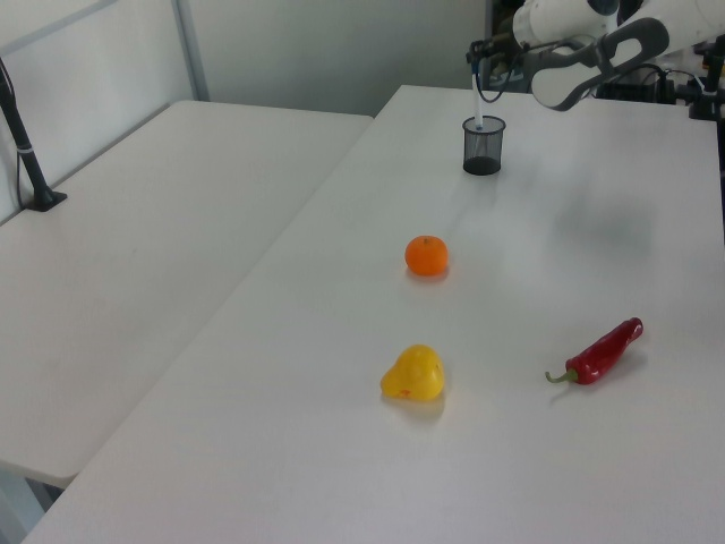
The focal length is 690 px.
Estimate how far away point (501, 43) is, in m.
1.299
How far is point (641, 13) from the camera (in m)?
1.007
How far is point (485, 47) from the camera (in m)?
1.327
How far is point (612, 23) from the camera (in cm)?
113.4
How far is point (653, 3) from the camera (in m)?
0.998
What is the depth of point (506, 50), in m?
1.300
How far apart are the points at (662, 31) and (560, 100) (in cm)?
19.9
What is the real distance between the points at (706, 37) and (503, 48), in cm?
39.6
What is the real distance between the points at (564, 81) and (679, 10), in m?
0.200
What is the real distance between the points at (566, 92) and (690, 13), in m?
0.220
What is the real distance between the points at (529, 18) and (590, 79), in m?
0.194
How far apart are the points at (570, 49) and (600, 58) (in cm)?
9.8
